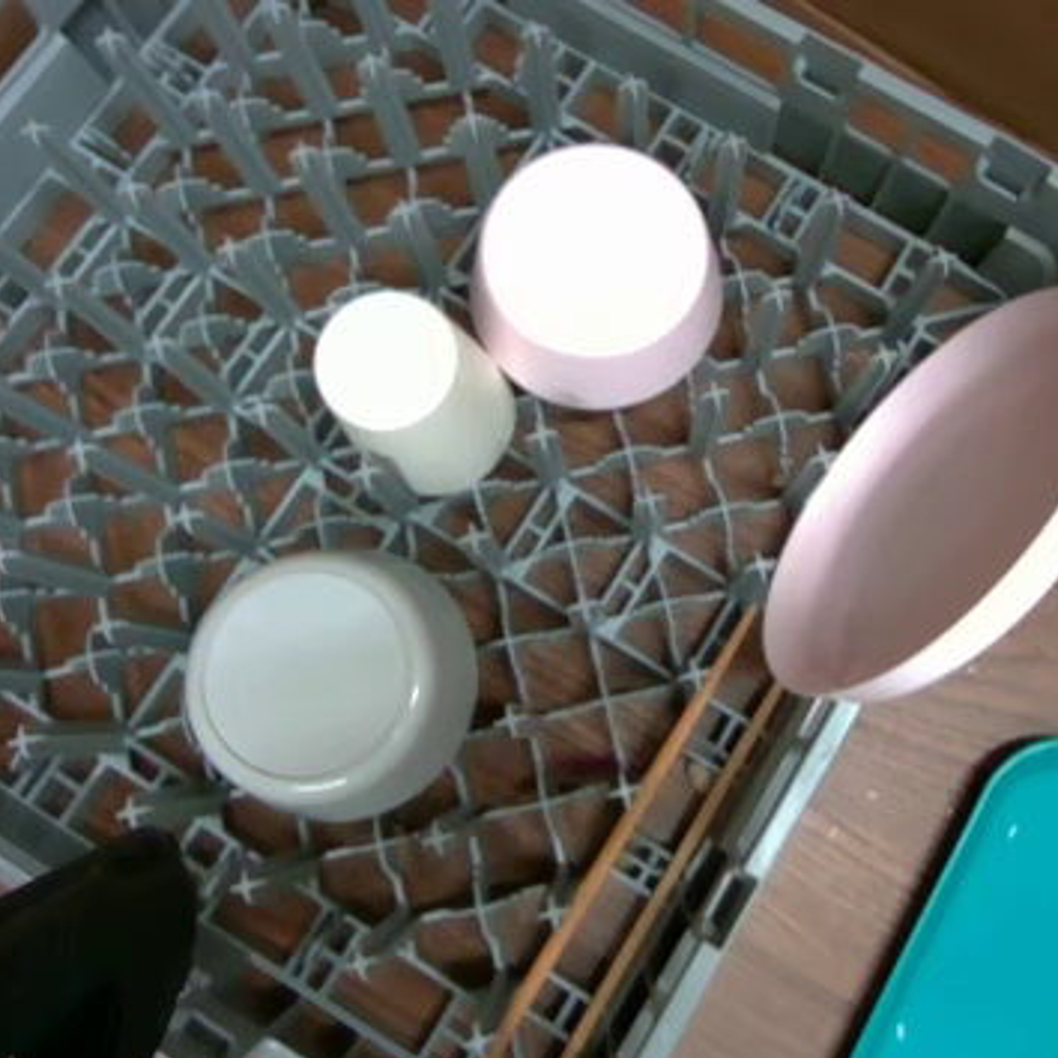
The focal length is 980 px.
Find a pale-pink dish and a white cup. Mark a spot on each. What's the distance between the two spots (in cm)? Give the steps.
Pale-pink dish: at (951, 512), depth ≈ 39.1 cm
White cup: at (336, 659), depth ≈ 37.7 cm
Difference across the image ≈ 25.0 cm
Depth difference = 39.1 - 37.7 = 1.4 cm
Total distance = √(difference across the image² + depth difference²) = √(25.0² + 1.4²) = 25.0 cm
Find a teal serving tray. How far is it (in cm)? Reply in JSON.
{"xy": [999, 1002], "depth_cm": 45.2}
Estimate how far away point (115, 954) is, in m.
0.082
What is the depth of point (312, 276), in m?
0.503
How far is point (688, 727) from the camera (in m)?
0.441
